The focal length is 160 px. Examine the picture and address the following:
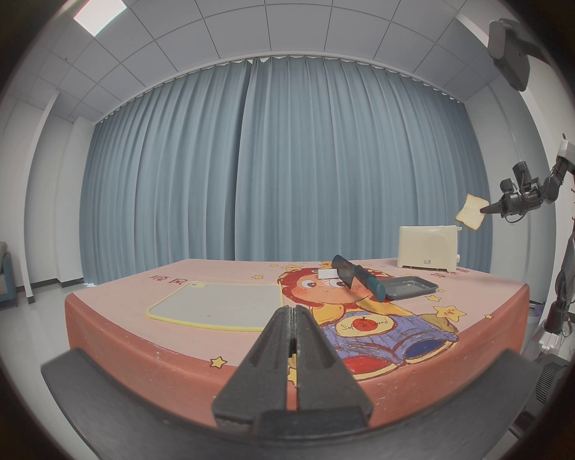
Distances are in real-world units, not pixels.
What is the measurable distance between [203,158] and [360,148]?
1352mm

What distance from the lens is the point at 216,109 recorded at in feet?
3.829

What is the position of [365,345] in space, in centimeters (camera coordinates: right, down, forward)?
(9.9, 14.9, 15.9)

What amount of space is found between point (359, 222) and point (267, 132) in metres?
1.054

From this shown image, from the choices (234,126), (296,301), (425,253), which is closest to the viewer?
(296,301)

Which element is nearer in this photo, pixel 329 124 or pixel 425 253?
pixel 425 253

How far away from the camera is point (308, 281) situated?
0.430 m

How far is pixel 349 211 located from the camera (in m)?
1.194

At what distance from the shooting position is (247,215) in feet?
3.907

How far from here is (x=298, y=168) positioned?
3.889 feet

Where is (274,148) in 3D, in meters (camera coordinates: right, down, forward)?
(-0.105, -0.667, 1.197)

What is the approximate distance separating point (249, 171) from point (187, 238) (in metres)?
0.782

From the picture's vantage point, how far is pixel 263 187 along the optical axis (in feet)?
3.865

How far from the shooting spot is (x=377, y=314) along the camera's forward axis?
0.230 meters

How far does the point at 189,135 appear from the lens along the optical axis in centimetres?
120.4

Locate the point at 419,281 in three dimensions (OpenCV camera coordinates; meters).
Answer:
(0.353, 0.141, 0.329)

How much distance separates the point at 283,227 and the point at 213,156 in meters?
0.855

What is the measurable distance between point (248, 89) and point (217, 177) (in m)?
0.956

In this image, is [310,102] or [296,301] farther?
[310,102]

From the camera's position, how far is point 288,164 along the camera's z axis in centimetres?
116.9

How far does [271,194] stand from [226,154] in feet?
1.673

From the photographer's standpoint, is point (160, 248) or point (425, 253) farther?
point (160, 248)

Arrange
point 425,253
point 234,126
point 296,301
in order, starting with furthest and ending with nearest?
point 234,126 → point 425,253 → point 296,301
